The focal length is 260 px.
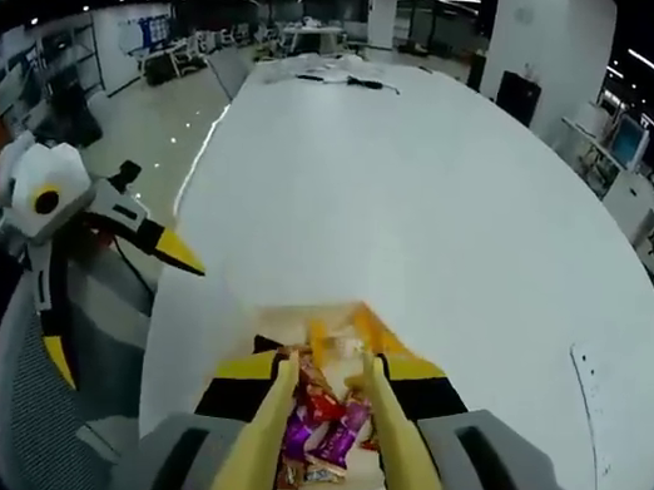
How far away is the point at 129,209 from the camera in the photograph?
7.15 inches

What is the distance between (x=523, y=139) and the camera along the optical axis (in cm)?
72.8

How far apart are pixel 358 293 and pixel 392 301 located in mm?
43

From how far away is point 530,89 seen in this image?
5.100ft

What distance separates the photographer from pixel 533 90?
5.064 ft

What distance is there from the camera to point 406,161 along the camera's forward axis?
0.525 meters

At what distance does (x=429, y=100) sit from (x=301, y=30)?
15.797 ft

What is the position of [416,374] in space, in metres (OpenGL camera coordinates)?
(0.031, -0.045, -0.082)

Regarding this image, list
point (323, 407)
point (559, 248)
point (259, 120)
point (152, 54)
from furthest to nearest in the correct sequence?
1. point (152, 54)
2. point (259, 120)
3. point (559, 248)
4. point (323, 407)

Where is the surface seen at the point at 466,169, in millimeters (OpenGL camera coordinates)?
(317, 170, -526)

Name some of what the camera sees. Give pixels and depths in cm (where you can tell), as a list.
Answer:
- flat label (594, 390)
- tray (312, 321): 27.1 cm
- table (437, 184): 47.6 cm

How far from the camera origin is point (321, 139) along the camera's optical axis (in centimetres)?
56.6

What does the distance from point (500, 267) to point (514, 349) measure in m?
0.136

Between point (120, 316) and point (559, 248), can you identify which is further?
point (559, 248)

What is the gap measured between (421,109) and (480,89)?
102.65 inches

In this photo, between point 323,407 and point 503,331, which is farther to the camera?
point 503,331

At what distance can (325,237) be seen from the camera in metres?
0.376

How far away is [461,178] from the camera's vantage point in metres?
0.499
